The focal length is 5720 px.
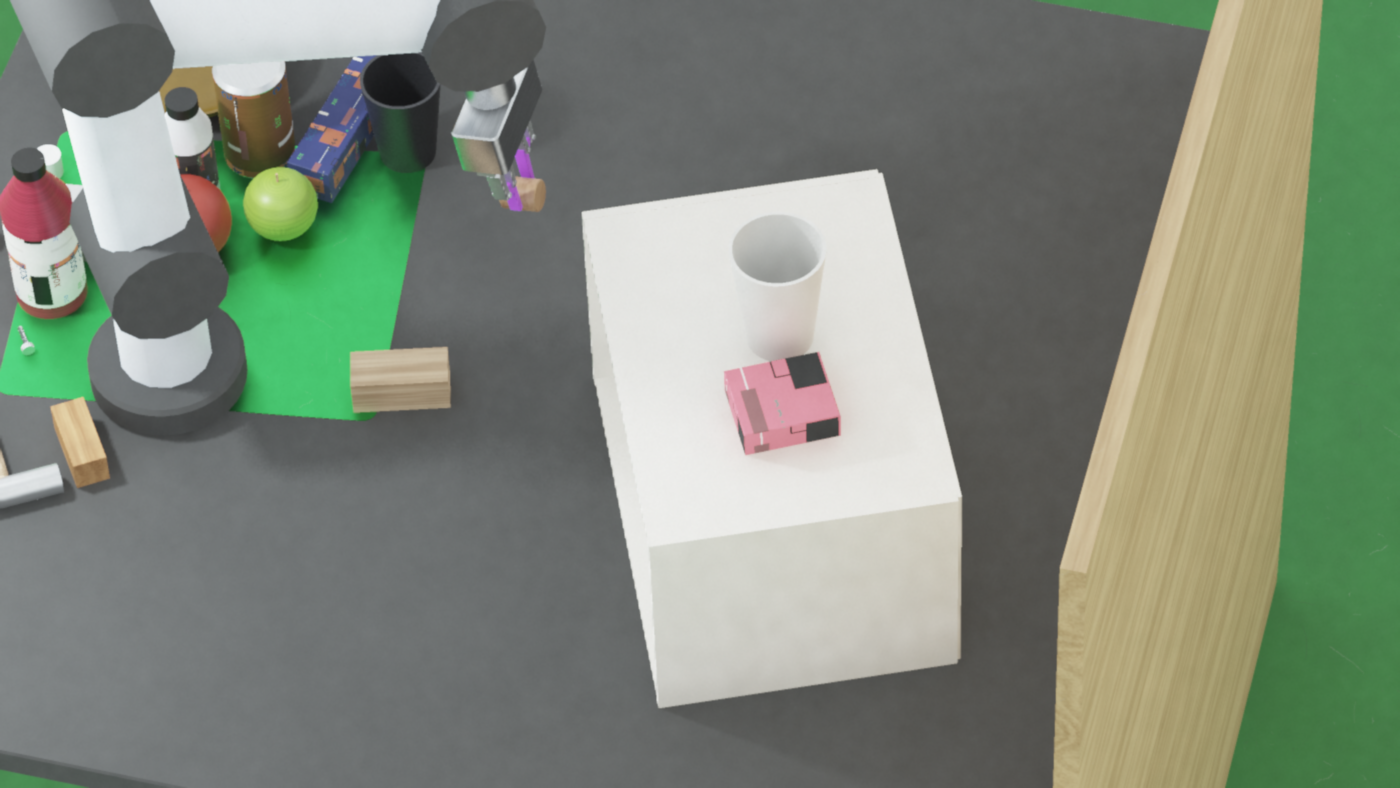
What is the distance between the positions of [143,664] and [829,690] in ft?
1.939

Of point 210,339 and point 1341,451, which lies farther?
point 1341,451

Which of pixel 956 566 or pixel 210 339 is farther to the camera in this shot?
pixel 210 339

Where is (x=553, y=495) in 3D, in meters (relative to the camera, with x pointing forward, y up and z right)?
(5.025, -0.089, -0.129)

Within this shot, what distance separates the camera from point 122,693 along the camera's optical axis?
4.903 metres

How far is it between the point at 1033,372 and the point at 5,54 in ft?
5.985

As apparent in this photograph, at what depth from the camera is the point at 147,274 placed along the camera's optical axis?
492.0cm

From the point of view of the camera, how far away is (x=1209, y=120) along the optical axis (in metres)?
4.546

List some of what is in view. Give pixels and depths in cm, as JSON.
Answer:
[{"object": "can", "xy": [254, 116], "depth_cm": 519.8}, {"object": "bottle", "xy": [41, 239], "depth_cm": 508.5}]

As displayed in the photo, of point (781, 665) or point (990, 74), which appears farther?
point (990, 74)

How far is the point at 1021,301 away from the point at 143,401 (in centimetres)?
79.2

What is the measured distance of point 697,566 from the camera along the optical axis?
473.3 centimetres

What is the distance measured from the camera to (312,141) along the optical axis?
524.3cm

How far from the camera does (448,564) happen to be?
4981 mm

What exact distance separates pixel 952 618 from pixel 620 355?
0.359 m

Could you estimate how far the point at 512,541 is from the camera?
16.386 feet

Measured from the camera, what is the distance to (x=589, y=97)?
532.1 centimetres

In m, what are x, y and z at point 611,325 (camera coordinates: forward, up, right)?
(4.853, 0.058, -0.075)
